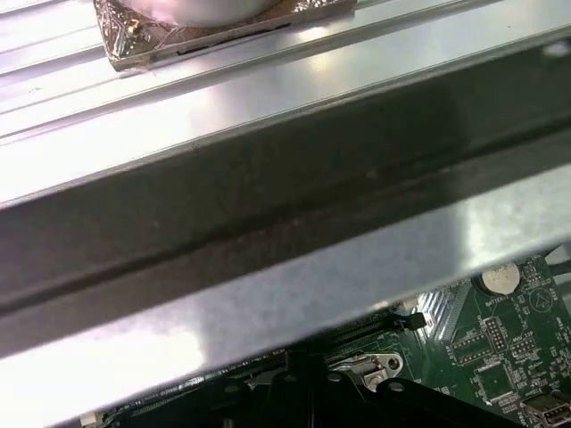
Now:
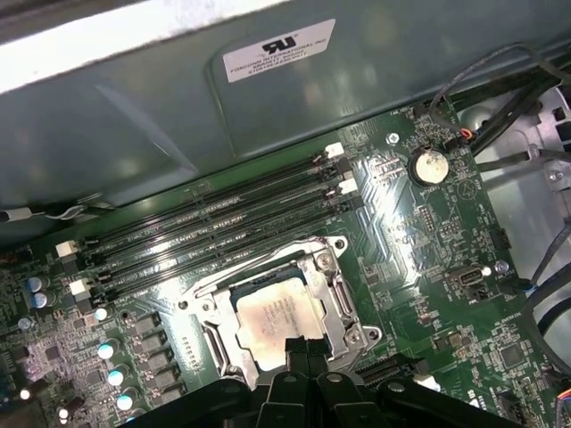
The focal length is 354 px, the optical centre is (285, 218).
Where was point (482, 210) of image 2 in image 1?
[560, 325]
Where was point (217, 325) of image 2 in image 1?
out of view
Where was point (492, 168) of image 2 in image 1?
[564, 272]
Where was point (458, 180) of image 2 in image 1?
[529, 289]
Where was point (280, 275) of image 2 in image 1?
hidden
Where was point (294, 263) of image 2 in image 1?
hidden
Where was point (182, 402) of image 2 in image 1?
on the gripper
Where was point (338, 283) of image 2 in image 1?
hidden
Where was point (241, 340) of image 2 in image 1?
out of view
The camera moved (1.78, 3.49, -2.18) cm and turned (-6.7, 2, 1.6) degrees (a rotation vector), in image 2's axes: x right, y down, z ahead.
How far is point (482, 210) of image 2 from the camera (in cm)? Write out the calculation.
Same point in image 1: (560, 325)
Lens distortion: small
With the camera's turn undone = (560, 325) rotated by (6.7, -2, -1.6) degrees = (536, 272)
Shift in y = 272 - 210 = 62 px
Pixels from centre = 272 - 218 = 54 px
Depth = (focal length * move down - pixels from centre * move ahead) / shift = (354 * 3.49 - 54 * (-2.18)) / 62 = (1235.46 - (-117.72)) / 62 = 1353.18 / 62 = 21.8 cm
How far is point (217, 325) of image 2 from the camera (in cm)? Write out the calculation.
Same point in image 1: out of view, so can't triangulate
Depth: about 19.6 cm
